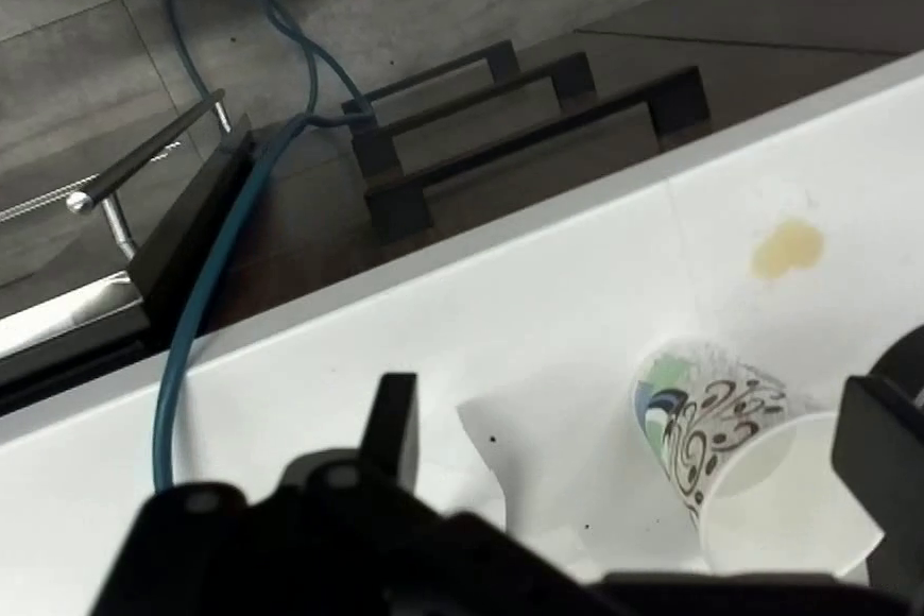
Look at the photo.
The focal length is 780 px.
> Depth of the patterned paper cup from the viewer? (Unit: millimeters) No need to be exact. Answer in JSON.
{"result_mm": 298}
